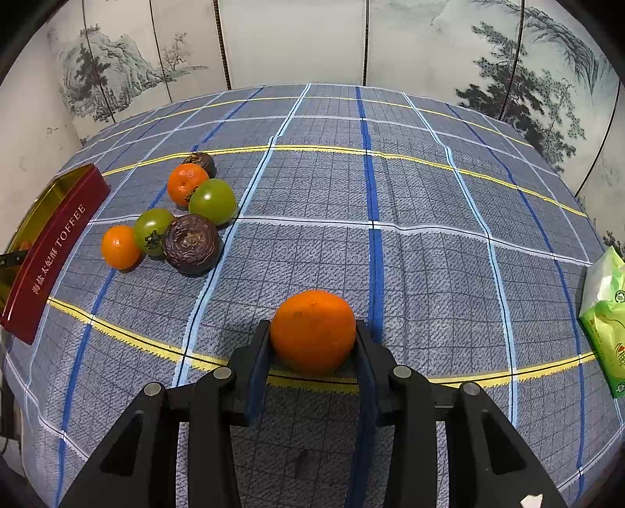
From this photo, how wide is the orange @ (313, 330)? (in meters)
My estimate is 0.037 meters.
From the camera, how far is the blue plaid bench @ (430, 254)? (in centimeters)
About 15.0 centimeters.
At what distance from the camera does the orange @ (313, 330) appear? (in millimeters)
Looks like 94 millimeters.
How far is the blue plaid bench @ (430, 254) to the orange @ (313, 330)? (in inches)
That's roughly 4.1 inches.
